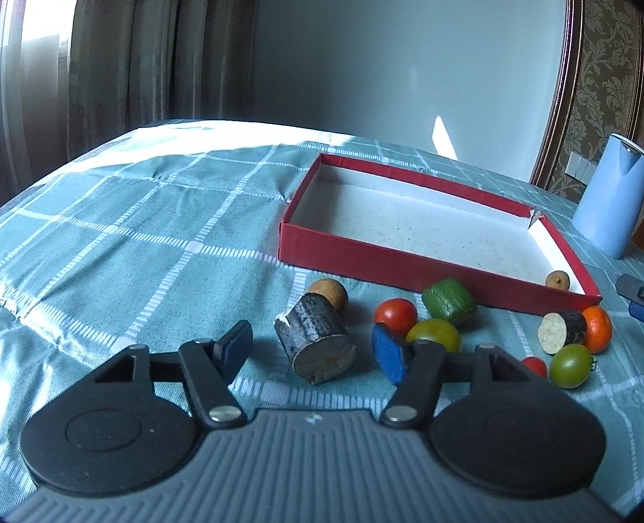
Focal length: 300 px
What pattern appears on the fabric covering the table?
A checked pattern of pale lines
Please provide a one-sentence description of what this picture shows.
A dark gripper faces a cloth-covered table on which assorted vegetable pieces, small tomatoes and a shallow open box are arranged, with a light blue jug at the right.
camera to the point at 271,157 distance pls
about 40.9 centimeters
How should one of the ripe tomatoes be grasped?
Grip it gently around its sides so that the skin is not crushed.
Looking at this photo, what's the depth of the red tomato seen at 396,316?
about 16.6 centimeters
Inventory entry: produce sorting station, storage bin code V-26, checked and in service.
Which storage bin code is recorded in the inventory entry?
V-26
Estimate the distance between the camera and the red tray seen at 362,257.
about 20.2 centimeters
